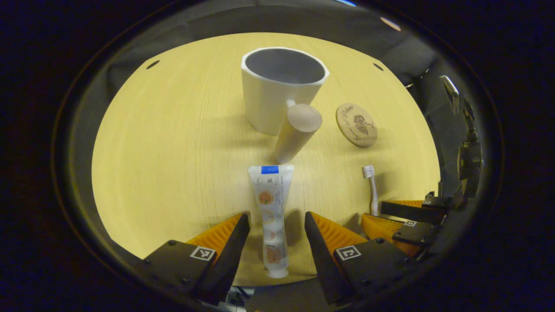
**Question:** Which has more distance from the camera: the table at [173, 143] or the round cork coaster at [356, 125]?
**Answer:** round cork coaster

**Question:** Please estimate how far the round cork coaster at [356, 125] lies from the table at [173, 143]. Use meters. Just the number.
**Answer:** 0.300

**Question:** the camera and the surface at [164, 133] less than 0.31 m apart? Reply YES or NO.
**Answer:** YES

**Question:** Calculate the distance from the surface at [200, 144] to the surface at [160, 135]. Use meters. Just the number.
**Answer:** 0.090

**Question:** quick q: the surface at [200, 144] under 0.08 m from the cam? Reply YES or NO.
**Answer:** NO

